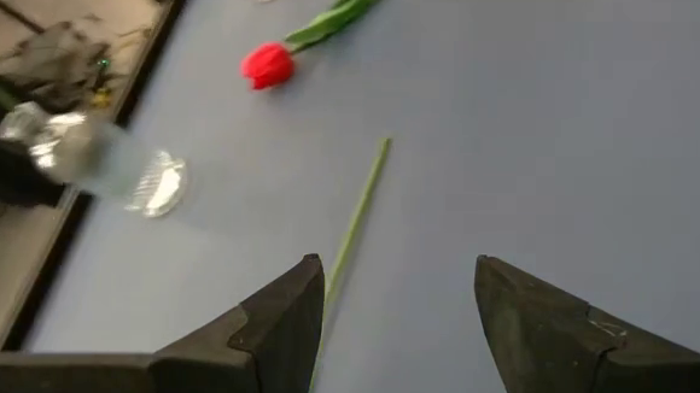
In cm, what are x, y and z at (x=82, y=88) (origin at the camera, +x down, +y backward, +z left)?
(-67.8, -251.0, 167.6)

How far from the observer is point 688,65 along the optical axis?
8.55 inches

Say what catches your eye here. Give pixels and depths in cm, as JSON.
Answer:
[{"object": "thin green stem", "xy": [353, 226], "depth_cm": 27.4}]

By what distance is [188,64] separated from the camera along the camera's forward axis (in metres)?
0.47

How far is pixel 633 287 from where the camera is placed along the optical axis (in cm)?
18.7

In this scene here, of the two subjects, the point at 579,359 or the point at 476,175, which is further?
the point at 476,175

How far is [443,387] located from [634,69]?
22.0 cm

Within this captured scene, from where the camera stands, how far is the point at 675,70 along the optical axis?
0.22 m

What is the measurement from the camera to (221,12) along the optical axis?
0.48m

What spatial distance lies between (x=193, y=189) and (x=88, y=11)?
11.311ft

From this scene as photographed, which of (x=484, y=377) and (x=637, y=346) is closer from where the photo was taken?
(x=637, y=346)

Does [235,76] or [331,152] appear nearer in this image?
[331,152]

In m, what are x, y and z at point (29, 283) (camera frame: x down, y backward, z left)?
(0.090, -0.411, 0.330)

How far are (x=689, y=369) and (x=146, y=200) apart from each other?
39.7 cm

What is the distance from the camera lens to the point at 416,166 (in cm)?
27.2

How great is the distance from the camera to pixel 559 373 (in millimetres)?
66

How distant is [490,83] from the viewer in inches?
10.70

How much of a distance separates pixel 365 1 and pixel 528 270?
27.5 centimetres
